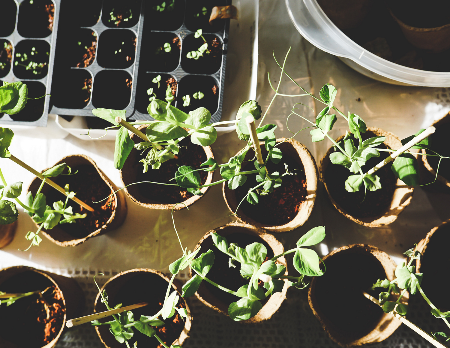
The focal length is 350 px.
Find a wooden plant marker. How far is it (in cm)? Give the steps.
Location: (101, 314)
Edges: (65, 324), (147, 303)
Size in the image = sqrt((147 - 65)^2 + (324 - 303)^2) = 85 px
True size ≈ 6.0 cm
Depth = focal length * true size / size in the image = 350 * 6.0 / 85 = 24.7 cm
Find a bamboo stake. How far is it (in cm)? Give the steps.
Location: (48, 182)
Edges: (10, 155), (93, 210)
Size in the image = sqrt((93 - 10)^2 + (210 - 155)^2) = 100 px
True size ≈ 7.5 cm
Depth = focal length * true size / size in the image = 350 * 7.5 / 100 = 26.2 cm
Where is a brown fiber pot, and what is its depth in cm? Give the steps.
Location: (351, 296)
Edges: (352, 244), (352, 345)
Size in the image = 345 - 244 = 101 px
True size ≈ 9.3 cm
Depth = focal length * true size / size in the image = 350 * 9.3 / 101 = 32.2 cm
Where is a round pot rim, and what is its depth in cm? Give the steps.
Location: (383, 317)
Edges: (352, 346), (370, 245)
Size in the image = sqrt((370 - 352)^2 + (346 - 245)^2) = 103 px
True size ≈ 8.8 cm
Depth = focal length * true size / size in the image = 350 * 8.8 / 103 = 29.9 cm
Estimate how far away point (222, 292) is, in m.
0.326
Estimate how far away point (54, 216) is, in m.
0.287
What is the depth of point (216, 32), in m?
0.352
